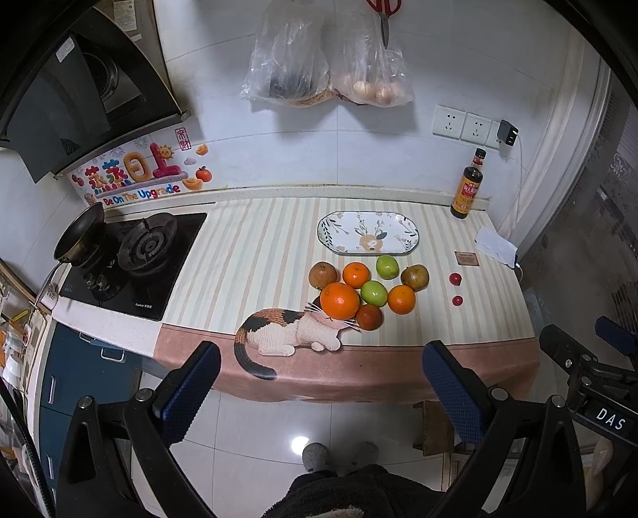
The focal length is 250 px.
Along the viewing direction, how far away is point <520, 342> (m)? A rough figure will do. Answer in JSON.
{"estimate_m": 0.44}

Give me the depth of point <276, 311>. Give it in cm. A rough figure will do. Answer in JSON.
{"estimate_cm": 53}

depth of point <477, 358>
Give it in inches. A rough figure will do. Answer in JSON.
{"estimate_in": 17}

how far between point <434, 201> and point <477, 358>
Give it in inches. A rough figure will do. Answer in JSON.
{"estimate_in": 20}

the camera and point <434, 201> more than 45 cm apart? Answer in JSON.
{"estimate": true}

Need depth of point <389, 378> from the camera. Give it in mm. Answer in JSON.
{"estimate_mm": 431}

